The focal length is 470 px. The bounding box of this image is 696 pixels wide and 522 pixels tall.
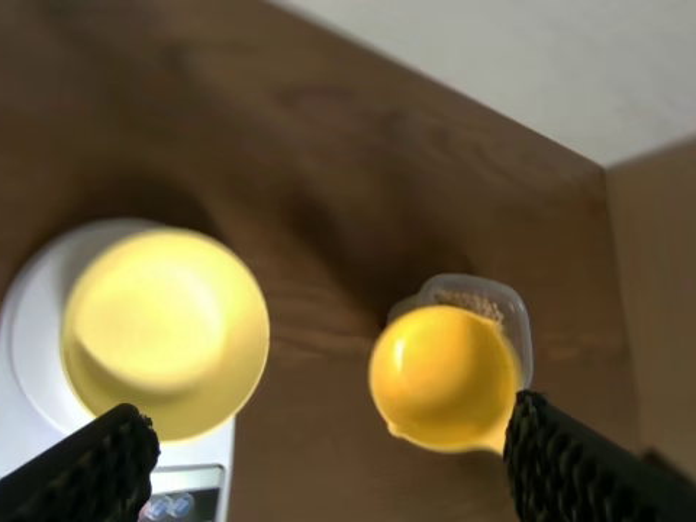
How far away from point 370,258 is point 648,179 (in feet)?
2.13

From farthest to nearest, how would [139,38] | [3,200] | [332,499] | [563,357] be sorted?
[563,357] → [332,499] → [139,38] → [3,200]

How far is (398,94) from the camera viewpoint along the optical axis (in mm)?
557

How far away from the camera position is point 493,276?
611 mm

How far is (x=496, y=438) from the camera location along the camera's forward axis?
0.694 feet

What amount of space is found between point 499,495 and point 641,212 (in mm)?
587

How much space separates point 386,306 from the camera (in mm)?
483

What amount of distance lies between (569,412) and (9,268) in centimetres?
67.8

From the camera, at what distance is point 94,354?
272mm

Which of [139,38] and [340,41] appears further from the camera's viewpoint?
[340,41]

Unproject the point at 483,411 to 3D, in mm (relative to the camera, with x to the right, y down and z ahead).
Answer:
(62, 69, 219)

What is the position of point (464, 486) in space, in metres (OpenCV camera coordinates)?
(0.125, 0.242, 0.508)

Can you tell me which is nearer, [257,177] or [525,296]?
[257,177]

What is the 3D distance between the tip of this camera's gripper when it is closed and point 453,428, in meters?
0.14

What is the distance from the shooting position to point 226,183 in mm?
394

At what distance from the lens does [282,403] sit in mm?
389

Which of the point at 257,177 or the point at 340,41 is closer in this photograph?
the point at 257,177

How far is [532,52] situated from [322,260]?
0.38 m

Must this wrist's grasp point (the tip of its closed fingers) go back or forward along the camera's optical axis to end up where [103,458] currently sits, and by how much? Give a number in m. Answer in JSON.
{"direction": "back", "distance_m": 0.020}

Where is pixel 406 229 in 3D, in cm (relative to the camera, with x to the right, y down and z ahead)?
(6.4, -3.4, 52.2)

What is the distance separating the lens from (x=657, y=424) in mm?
788

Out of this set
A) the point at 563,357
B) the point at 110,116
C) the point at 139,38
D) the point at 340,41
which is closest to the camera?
the point at 110,116

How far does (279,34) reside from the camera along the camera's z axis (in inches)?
18.06

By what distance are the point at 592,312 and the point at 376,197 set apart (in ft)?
1.55

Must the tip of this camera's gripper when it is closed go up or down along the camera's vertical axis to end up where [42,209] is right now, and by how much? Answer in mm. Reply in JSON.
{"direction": "up", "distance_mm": 68}

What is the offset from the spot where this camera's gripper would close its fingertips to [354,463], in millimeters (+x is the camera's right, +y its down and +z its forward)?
(10, 149, 329)

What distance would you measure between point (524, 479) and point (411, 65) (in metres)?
0.57
